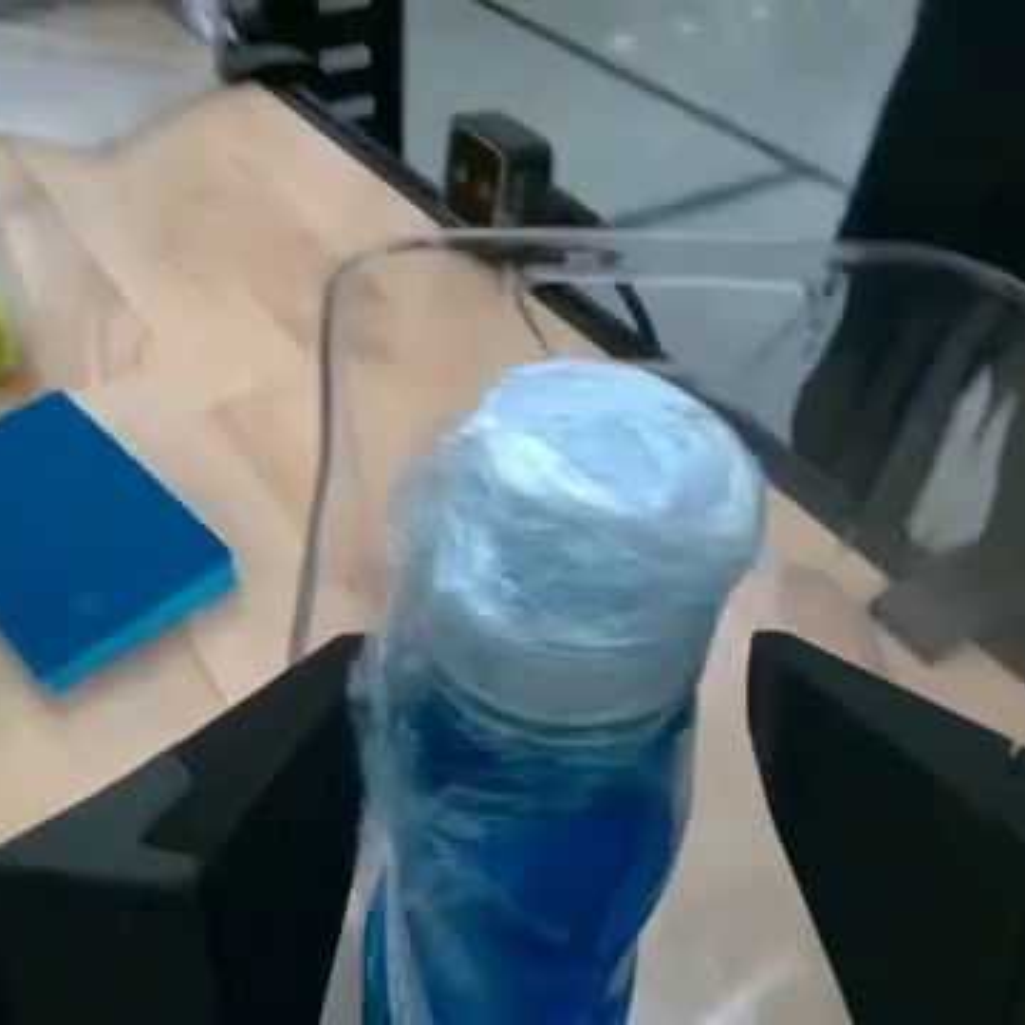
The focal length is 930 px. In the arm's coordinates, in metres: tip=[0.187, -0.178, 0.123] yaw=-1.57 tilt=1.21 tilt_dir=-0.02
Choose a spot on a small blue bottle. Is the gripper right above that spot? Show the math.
Small blue bottle: at (562, 656)
Spot straight below the gripper: (571, 682)
Gap right in the image ~ -0.003 m
Gap up in the image ~ -0.012 m (measured in the arm's xy plane; from this camera angle, the point appears above the landing spot)
Image right, in the arm's axes = (cos(yaw), sin(yaw)) = (cos(-1.57), sin(-1.57)) = (0.001, -1.000)
Image up, in the arm's axes = (-sin(yaw), cos(yaw)) = (1.000, 0.001)
Move = gap right * image right + gap up * image up = -0.003 * (0.001, -1.000) + (-0.012) * (1.000, 0.001) = (-0.012, 0.003) m
Goal = tip + move = (0.187, -0.178) + (-0.012, 0.003) = (0.175, -0.175) m
Distance to move = sqrt((-0.012)**2 + 0.003**2) = 0.012 m
Lined up (within 0.02 m)? 0.012 < 0.02, so yes
